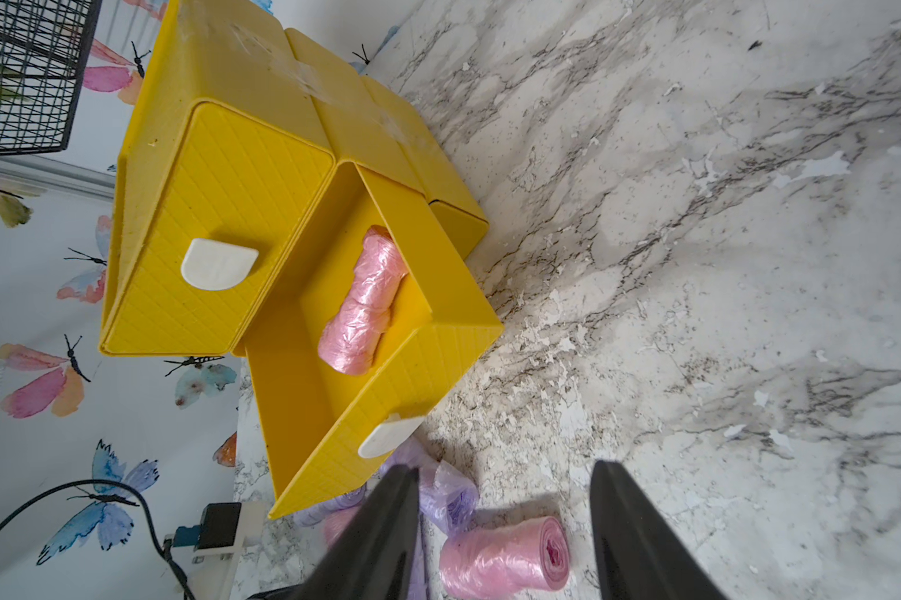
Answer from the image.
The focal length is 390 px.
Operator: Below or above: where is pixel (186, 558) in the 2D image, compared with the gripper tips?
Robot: In the 2D image, pixel (186, 558) is below the gripper tips.
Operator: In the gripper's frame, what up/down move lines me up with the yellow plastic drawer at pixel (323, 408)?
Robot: In the gripper frame, the vertical correction needed to align with the yellow plastic drawer at pixel (323, 408) is 14 cm down.
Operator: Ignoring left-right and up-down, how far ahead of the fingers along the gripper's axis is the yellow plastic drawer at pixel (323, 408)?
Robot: Approximately 17 cm.
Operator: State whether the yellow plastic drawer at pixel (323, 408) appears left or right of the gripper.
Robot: Left.
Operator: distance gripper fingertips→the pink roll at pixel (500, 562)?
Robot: The fingertips are 21 cm from the pink roll at pixel (500, 562).
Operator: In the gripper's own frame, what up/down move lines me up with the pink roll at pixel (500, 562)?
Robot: The gripper's vertical error to the pink roll at pixel (500, 562), expressed in its own frame, is 19 cm down.
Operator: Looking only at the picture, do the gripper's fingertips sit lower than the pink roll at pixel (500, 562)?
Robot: No.
